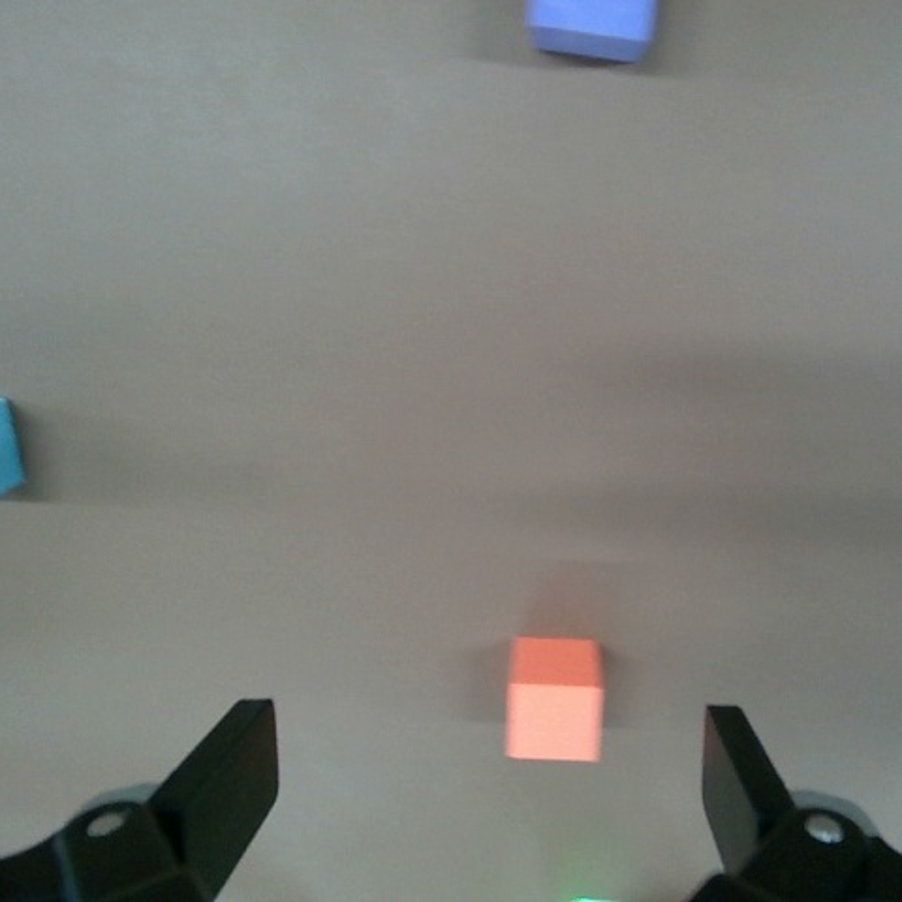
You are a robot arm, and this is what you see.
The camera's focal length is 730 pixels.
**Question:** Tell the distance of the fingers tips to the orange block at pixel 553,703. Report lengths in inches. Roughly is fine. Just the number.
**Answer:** 14

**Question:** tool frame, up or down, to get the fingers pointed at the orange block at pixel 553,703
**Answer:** down

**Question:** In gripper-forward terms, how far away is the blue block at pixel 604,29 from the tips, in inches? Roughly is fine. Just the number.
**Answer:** 9

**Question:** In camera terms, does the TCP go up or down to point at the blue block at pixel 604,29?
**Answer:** up

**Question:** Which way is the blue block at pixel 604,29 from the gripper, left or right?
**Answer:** right

